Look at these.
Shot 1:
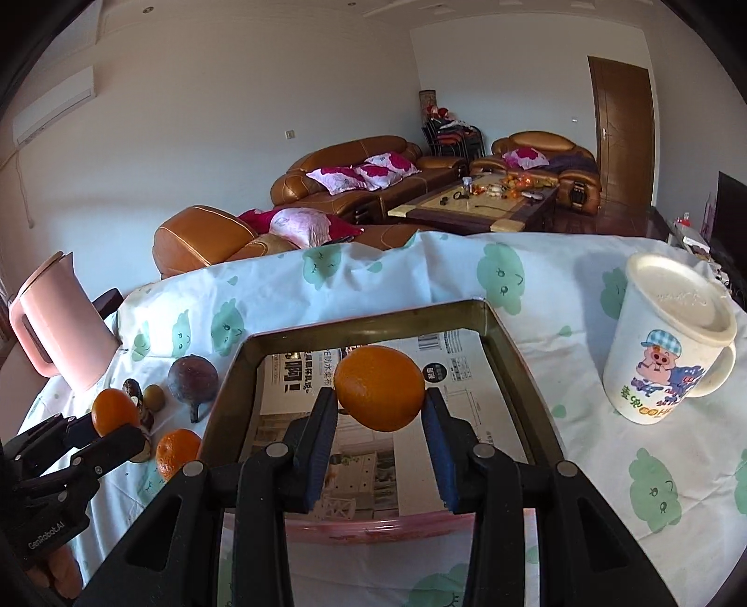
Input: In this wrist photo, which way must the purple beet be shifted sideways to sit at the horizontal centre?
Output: Right
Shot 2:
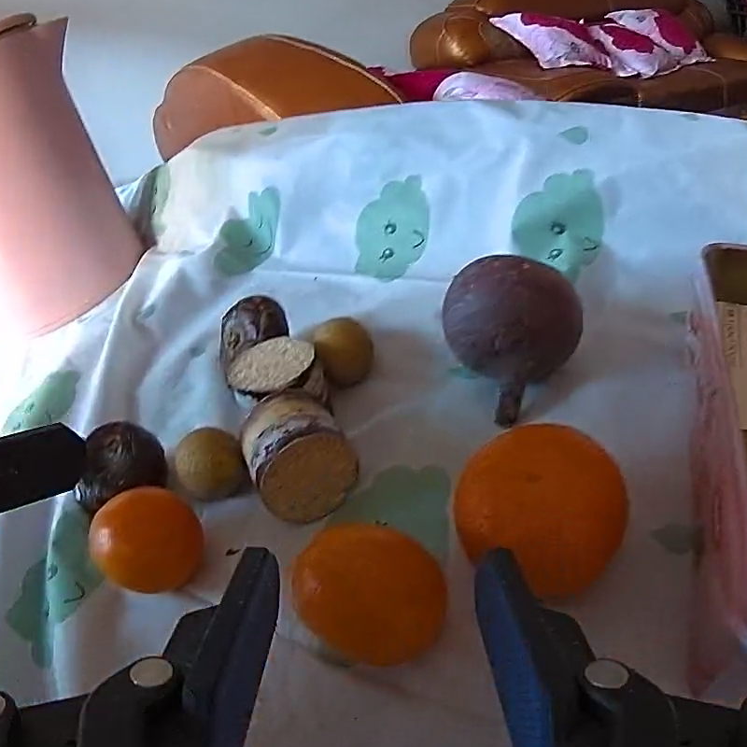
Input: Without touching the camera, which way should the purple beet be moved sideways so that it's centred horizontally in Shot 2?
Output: Left
